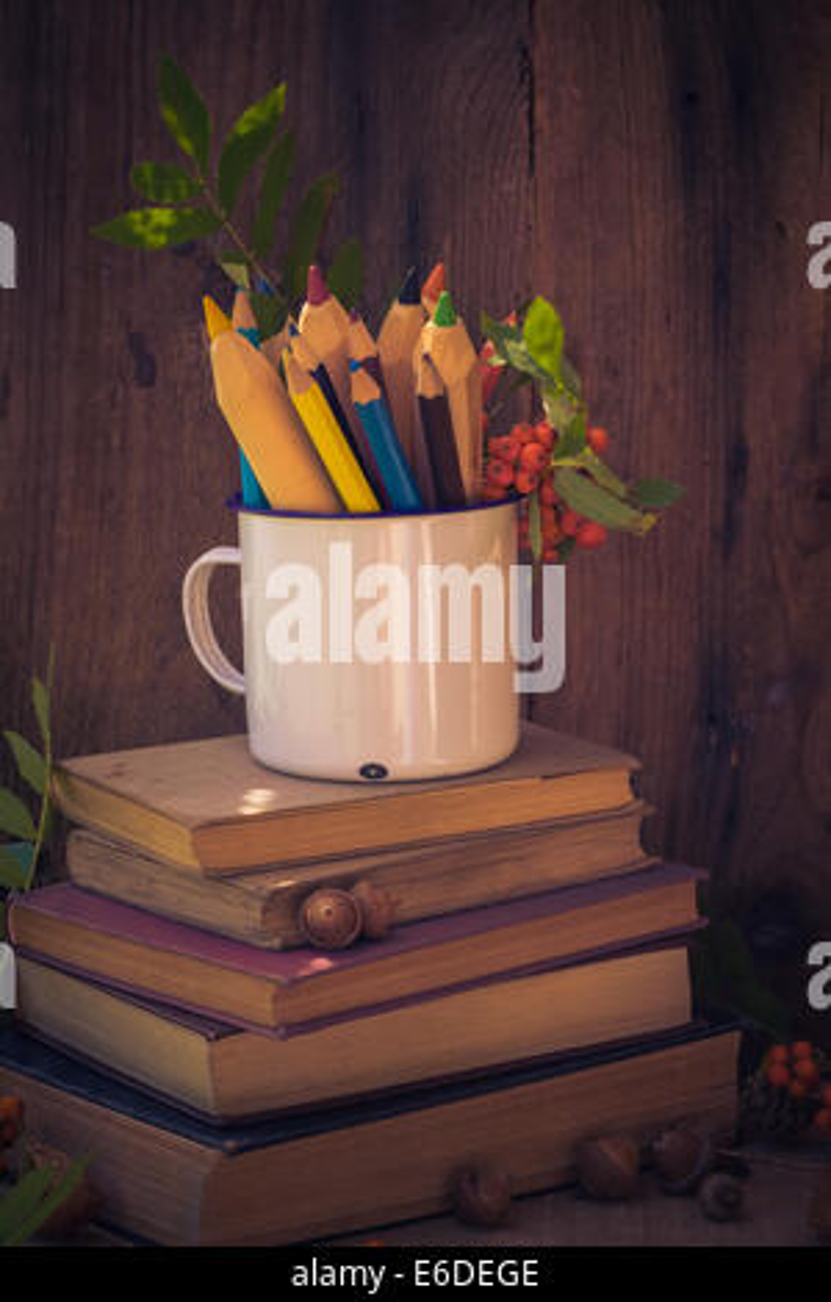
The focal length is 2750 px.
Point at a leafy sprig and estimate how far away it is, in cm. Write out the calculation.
Position in the image: (220, 198)
Endpoints: (159, 70), (347, 306)
Apparent span = sqrt((347 - 159)^2 + (306 - 70)^2) = 302 px
Physical span: about 9.7 cm
Depth = focal length * physical span / apparent span = 2750 * 9.7 / 302 = 88.3 cm
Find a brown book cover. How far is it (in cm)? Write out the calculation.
Position in the image: (322, 813)
Endpoints: (62, 807), (627, 790)
Apparent span = sqrt((627 - 62)^2 + (807 - 790)^2) = 565 px
Physical span: about 17.6 cm
Depth = focal length * physical span / apparent span = 2750 * 17.6 / 565 = 85.7 cm
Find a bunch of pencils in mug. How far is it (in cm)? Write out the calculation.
Position in the image: (353, 403)
Endpoints: (214, 383), (480, 422)
Apparent span = sqrt((480 - 214)^2 + (422 - 383)^2) = 269 px
Physical span: about 8.2 cm
Depth = focal length * physical span / apparent span = 2750 * 8.2 / 269 = 83.8 cm
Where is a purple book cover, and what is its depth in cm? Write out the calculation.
Position in the image: (361, 954)
Endpoints: (23, 948), (693, 926)
Apparent span = sqrt((693 - 23)^2 + (948 - 926)^2) = 670 px
Physical span: about 20.5 cm
Depth = focal length * physical span / apparent span = 2750 * 20.5 / 670 = 84.1 cm
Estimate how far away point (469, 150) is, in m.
0.966
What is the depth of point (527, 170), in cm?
96.7
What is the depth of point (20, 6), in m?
0.943
